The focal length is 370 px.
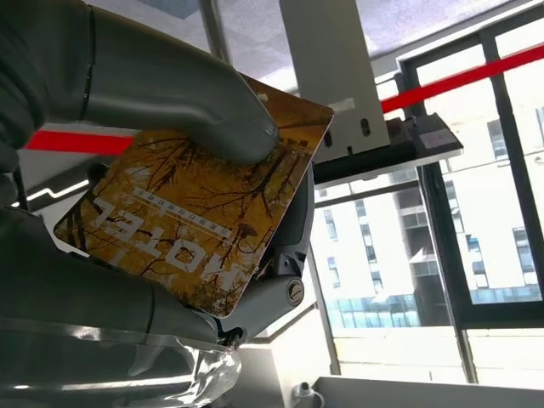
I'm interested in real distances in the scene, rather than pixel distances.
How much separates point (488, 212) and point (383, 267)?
1032 millimetres

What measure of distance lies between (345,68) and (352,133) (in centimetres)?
17.3

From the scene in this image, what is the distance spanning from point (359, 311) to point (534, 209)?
1.769 meters

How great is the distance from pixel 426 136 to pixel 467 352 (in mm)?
2897

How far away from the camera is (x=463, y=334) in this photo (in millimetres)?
3116

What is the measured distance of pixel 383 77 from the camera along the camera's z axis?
10.289 feet

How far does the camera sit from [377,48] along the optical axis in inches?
112.84

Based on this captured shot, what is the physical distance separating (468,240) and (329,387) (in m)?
1.776

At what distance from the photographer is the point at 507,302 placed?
9.734 feet

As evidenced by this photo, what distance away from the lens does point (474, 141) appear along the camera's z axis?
3.029 metres

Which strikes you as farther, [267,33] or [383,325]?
[383,325]

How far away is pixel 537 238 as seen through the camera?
2.833m

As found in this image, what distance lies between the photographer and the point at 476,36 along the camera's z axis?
2.854 metres

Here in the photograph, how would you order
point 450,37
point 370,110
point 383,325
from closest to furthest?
point 370,110
point 450,37
point 383,325

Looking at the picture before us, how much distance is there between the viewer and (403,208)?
11.197 ft

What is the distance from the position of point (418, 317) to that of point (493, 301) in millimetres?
650

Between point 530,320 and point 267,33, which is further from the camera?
point 530,320

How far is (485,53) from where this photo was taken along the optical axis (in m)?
2.867

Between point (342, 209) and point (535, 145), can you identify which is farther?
point (342, 209)

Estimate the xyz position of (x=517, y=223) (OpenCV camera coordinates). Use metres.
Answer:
(1.944, 0.158, 2.906)

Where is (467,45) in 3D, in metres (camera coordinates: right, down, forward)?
(1.537, -1.251, 2.901)

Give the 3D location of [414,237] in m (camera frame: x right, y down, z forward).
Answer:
(1.308, 0.309, 3.376)

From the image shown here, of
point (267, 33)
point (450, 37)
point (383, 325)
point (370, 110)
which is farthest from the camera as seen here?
point (383, 325)
